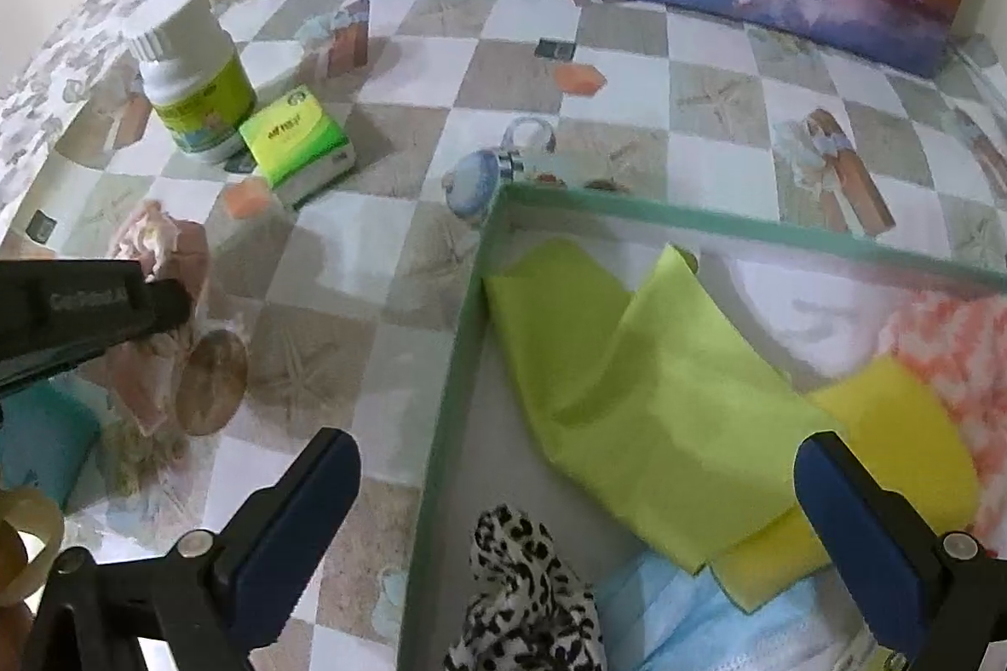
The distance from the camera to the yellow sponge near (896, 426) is 151mm.
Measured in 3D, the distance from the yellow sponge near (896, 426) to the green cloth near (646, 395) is 93mm.
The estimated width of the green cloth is 85mm.
